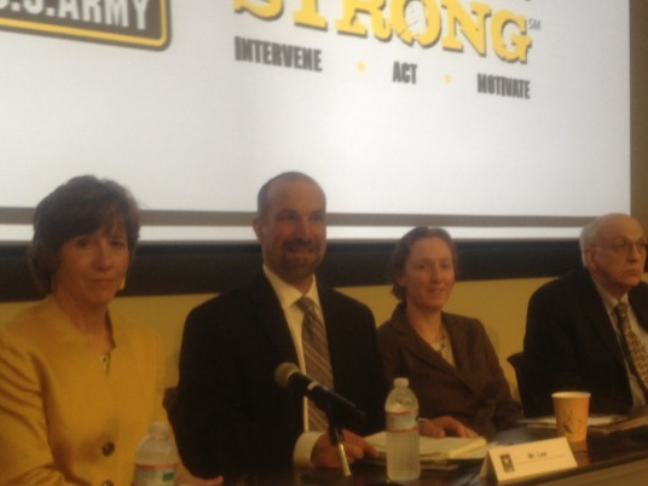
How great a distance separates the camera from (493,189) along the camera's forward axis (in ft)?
13.5

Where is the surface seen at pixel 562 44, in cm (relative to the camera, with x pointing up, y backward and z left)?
(81, -438, -97)

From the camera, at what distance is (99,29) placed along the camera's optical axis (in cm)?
310

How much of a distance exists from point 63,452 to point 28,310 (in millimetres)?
267

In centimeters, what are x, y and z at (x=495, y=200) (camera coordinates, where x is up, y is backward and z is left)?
(17, -413, -66)

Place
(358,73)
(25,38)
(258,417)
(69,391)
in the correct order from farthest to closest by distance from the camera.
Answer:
1. (358,73)
2. (25,38)
3. (258,417)
4. (69,391)

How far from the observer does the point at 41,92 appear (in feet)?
9.82

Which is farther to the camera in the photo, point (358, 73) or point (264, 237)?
point (358, 73)

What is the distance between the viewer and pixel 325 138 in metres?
3.61

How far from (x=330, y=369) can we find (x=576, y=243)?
2182 mm

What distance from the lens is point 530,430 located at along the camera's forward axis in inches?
93.8

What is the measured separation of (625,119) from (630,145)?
0.41ft

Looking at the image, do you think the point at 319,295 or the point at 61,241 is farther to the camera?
the point at 319,295

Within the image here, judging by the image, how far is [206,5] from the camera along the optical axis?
3.33 metres

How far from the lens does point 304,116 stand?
355 centimetres

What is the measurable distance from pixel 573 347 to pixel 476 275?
43.5 inches

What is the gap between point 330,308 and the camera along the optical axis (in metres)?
2.62

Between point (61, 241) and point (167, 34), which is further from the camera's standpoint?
point (167, 34)

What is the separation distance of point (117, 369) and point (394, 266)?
108 centimetres

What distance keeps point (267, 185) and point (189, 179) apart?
72 cm

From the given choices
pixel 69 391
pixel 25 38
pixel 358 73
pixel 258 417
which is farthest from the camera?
pixel 358 73

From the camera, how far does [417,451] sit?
1927 mm

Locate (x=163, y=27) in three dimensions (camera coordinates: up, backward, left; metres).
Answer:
(0.62, -3.23, 0.46)
